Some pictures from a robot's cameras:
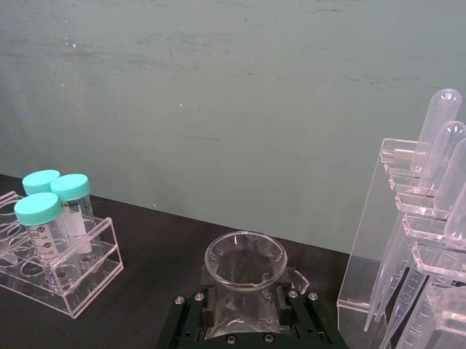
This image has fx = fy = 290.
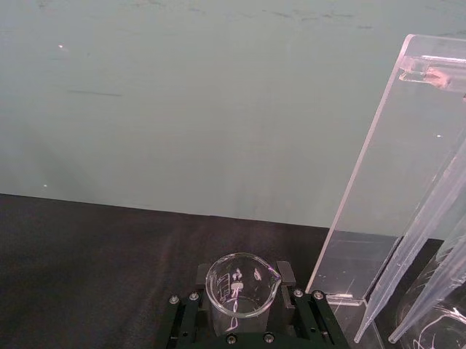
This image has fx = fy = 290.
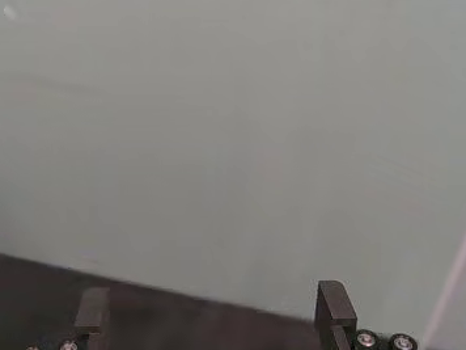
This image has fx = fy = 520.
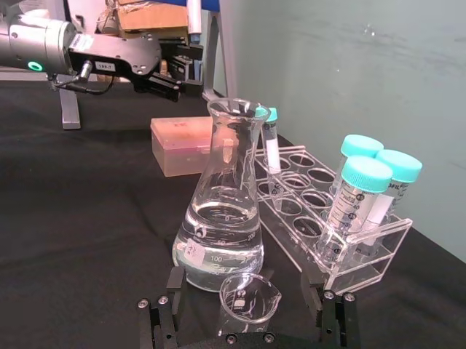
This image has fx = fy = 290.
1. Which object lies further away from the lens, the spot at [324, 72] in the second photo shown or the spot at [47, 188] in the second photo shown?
The spot at [47, 188] in the second photo shown.
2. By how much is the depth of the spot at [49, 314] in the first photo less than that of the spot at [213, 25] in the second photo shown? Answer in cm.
21.9 centimeters.
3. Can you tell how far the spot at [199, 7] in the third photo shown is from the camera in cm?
59.7 centimeters.
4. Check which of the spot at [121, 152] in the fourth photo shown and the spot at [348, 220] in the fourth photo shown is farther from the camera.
The spot at [121, 152] in the fourth photo shown.
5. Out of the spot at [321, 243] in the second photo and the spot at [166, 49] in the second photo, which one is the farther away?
The spot at [166, 49] in the second photo.
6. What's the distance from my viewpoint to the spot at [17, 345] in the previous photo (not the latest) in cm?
28.6 centimeters.
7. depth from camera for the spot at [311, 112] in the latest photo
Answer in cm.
99.8 centimeters.
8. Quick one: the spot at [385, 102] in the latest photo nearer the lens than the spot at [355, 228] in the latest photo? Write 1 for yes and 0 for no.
0
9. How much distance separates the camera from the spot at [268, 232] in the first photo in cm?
87.4 centimeters.
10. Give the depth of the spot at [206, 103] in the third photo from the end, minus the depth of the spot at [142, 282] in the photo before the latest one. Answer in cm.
-24.5 centimeters.
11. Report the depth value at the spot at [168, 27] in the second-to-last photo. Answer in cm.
61.4 centimeters.
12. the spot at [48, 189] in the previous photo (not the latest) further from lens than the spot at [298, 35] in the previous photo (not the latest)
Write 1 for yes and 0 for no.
1
